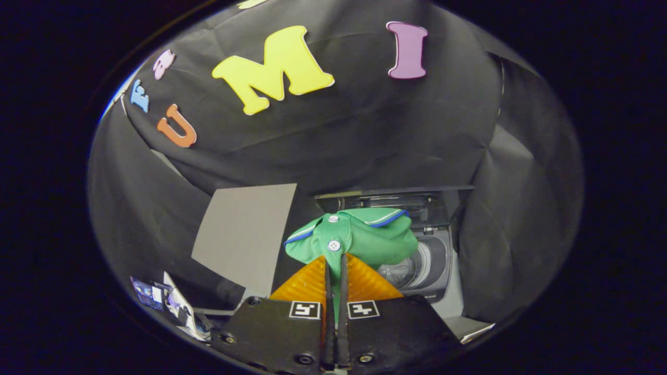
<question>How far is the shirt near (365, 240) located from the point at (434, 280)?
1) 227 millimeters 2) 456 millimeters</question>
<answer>2</answer>
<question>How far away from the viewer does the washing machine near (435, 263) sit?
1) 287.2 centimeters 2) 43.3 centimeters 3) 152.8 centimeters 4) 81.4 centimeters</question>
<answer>2</answer>
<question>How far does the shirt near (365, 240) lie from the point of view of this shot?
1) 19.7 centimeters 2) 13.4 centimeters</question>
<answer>2</answer>
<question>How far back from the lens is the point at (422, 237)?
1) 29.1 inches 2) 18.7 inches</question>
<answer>2</answer>
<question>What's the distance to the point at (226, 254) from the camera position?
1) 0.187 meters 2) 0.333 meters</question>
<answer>2</answer>
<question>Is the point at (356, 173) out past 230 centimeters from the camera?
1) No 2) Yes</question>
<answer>1</answer>
